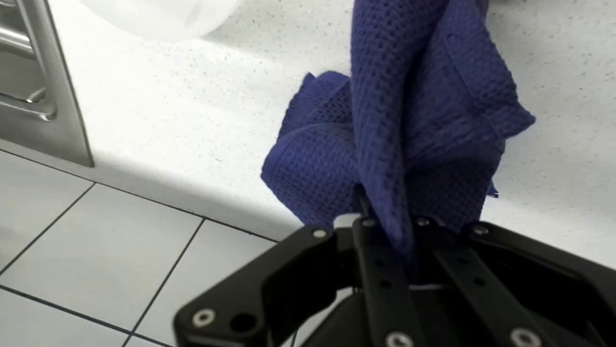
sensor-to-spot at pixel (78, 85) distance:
48.6 centimeters
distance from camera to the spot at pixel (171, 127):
49.2 centimeters
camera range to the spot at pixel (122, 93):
47.4 centimeters
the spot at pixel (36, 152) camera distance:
60.6 centimeters
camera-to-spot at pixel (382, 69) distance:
13.4 centimeters
